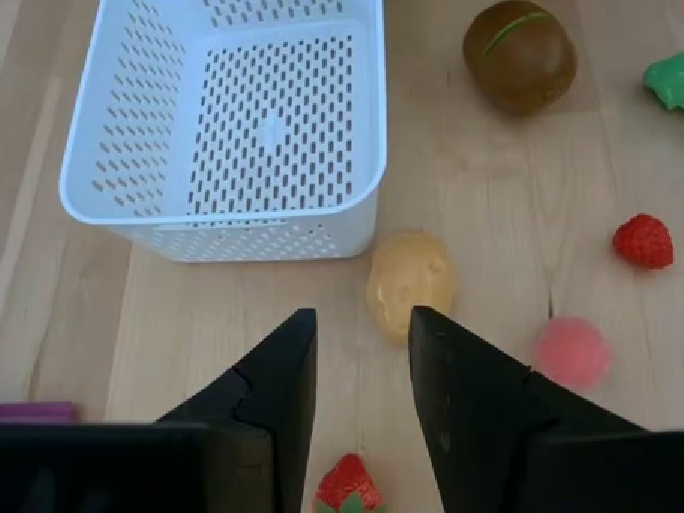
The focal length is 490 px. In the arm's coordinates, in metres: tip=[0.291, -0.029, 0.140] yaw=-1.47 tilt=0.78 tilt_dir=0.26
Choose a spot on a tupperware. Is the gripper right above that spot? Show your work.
Tupperware: at (233, 125)
Spot straight below the gripper: (377, 402)
Error right in the image ≈ -0.081 m
Error up in the image ≈ 0.169 m
Image right, in the arm's axes = (cos(yaw), sin(yaw)) = (cos(-1.47), sin(-1.47)) = (0.101, -0.995)
Image up, in the arm's axes = (-sin(yaw), cos(yaw)) = (0.995, 0.101)
Move = error right × image right + error up × image up = -0.081 × (0.101, -0.995) + 0.169 × (0.995, 0.101) = (0.160, 0.098) m
New position = tip + move = (0.291, -0.029) + (0.160, 0.098) = (0.451, 0.069) m
Distance to move = √(0.160² + 0.098²) = 0.188 m
Lined up (within 0.02 m)? 0.188 ≥ 0.02, so no
